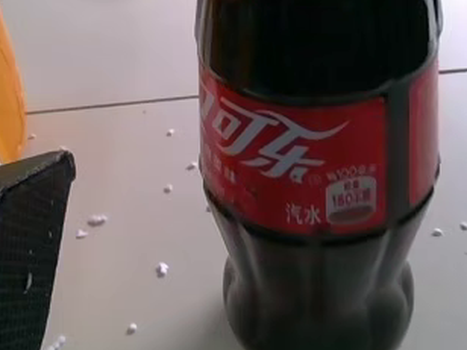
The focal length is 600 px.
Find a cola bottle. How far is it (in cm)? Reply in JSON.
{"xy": [320, 2], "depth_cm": 10.5}
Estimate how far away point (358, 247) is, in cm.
13.2
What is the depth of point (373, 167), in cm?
12.0
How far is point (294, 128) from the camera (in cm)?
11.5
